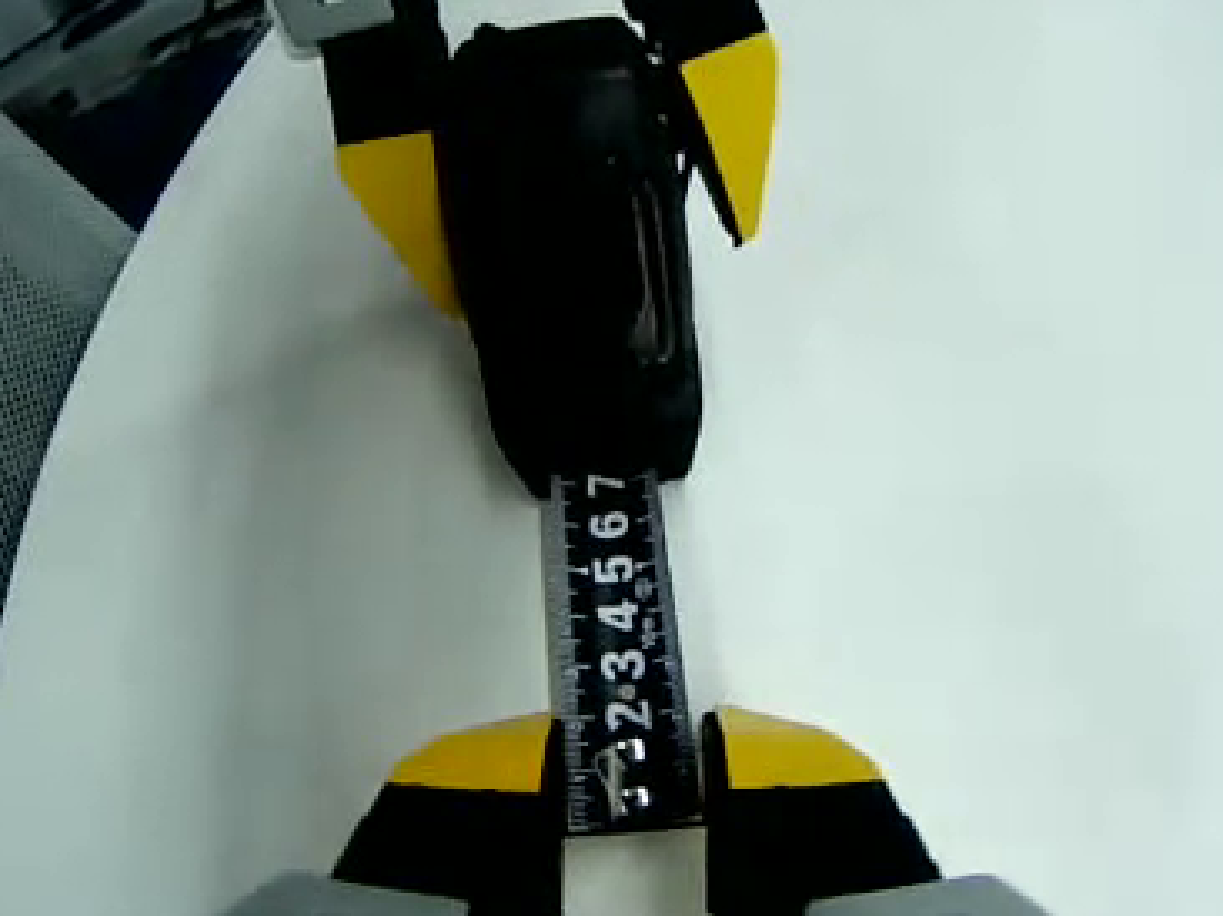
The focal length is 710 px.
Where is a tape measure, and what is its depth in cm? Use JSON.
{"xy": [623, 710], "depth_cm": 12.1}
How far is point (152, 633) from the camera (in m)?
0.144
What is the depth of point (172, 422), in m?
0.186
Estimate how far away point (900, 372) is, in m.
0.175
